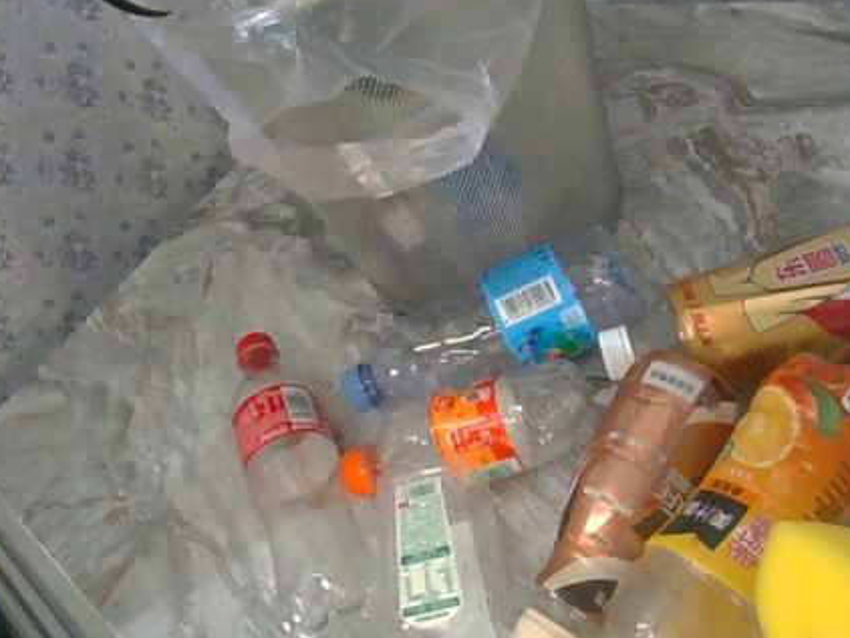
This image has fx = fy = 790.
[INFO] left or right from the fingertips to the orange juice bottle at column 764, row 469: right
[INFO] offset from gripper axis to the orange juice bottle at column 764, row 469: 180 millimetres to the right, 159 millimetres down
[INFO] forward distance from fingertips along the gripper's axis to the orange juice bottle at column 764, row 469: 209 millimetres
